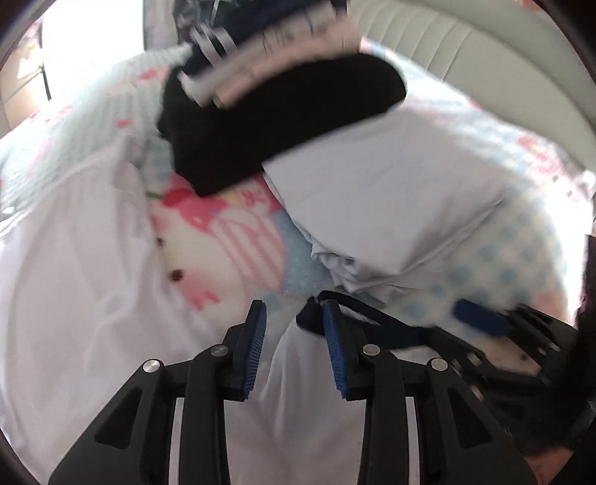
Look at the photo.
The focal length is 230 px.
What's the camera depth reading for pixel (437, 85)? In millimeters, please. 318 millimetres
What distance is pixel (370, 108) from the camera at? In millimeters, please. 198 millimetres
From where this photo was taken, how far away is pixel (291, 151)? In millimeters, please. 186 millimetres
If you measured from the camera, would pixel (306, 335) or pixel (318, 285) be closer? pixel (306, 335)
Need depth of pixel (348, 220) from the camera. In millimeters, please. 145 millimetres
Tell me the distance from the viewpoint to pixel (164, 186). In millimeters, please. 201 millimetres
